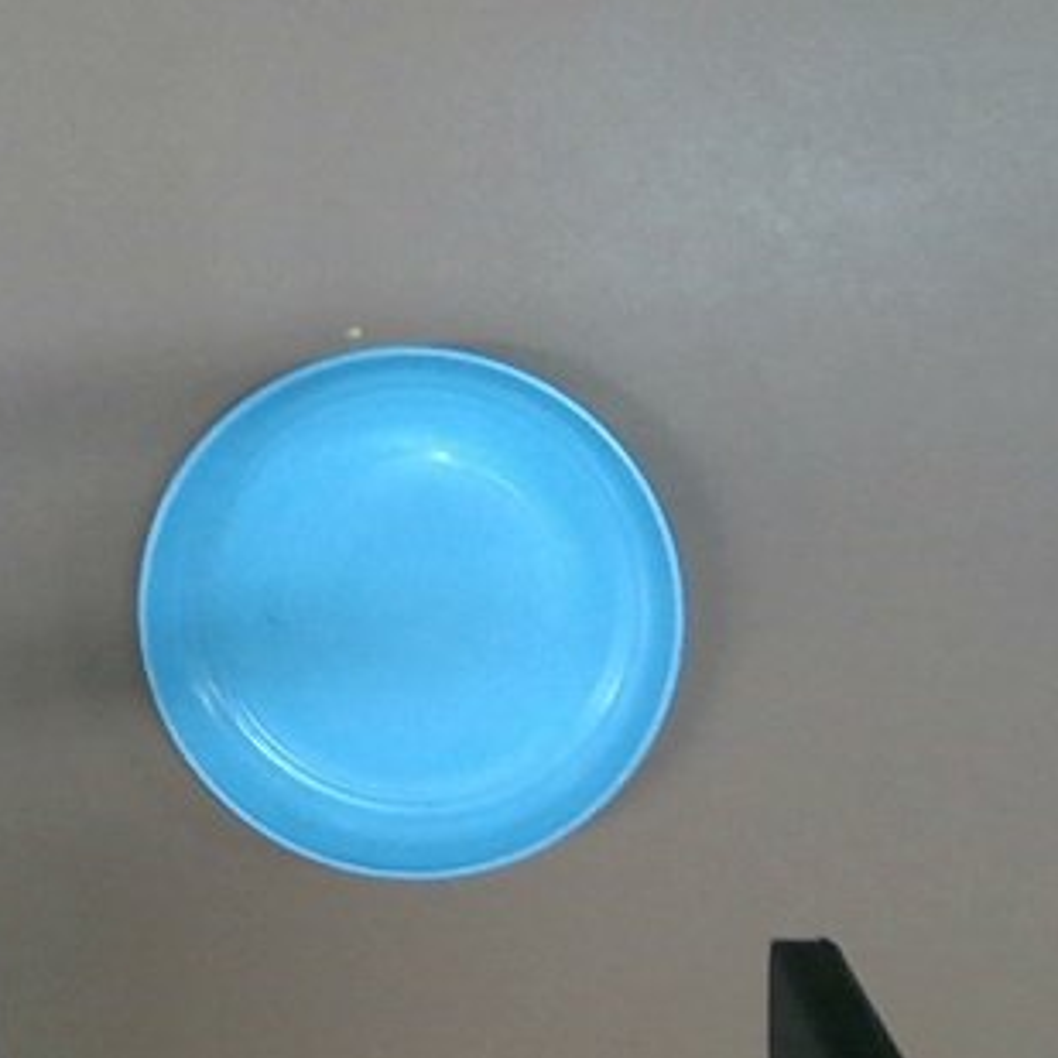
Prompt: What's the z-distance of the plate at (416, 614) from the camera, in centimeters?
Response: Approximately 50.1 cm.

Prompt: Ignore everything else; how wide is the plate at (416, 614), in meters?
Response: Approximately 0.201 m.

